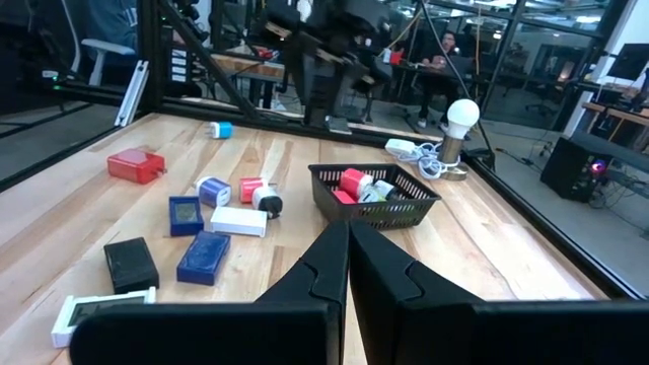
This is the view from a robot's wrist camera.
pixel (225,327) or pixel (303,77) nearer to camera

pixel (225,327)

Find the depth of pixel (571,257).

0.454m

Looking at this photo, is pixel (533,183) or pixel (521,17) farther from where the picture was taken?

pixel (521,17)

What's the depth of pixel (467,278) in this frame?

0.383m

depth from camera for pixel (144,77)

0.659m

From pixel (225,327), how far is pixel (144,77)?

0.752m

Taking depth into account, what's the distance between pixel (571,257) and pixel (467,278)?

0.189m

